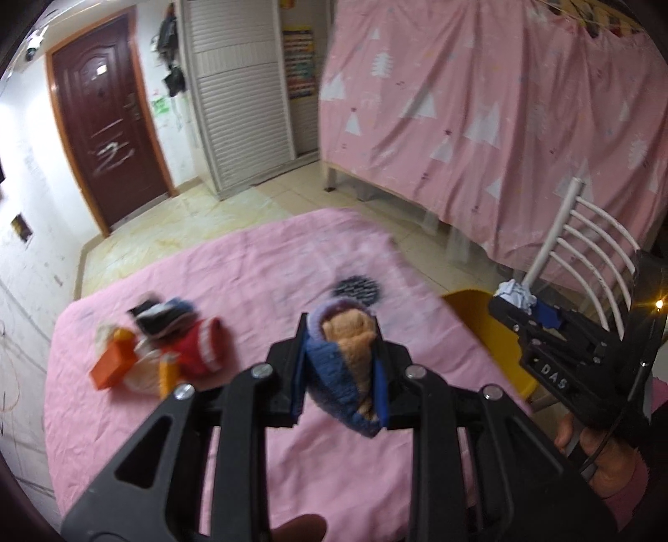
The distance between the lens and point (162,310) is 21.0cm.
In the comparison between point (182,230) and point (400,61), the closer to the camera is point (400,61).
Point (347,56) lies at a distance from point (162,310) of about 163.1cm.
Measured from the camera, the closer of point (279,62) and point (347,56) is point (347,56).
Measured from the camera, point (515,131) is 77.9cm away.
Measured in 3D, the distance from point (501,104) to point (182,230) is 213.0cm.
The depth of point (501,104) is 79.3cm.
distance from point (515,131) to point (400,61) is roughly 68.9cm
